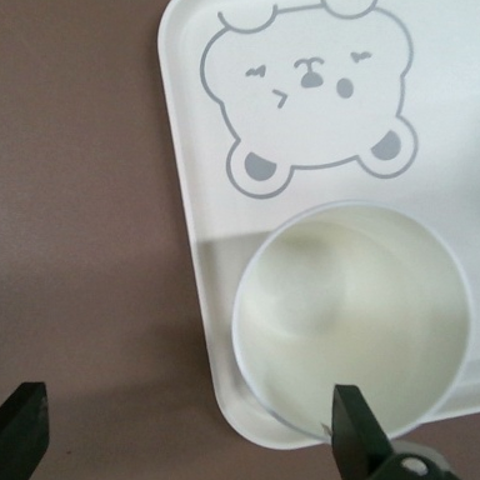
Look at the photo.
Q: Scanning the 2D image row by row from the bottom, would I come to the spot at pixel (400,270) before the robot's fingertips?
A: No.
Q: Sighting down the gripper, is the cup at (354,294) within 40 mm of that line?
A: No.
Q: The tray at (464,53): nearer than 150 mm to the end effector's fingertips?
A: No.
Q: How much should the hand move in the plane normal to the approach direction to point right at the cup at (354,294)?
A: 75 mm to the right, 24 mm up.
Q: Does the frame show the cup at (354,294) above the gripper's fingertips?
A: Yes.
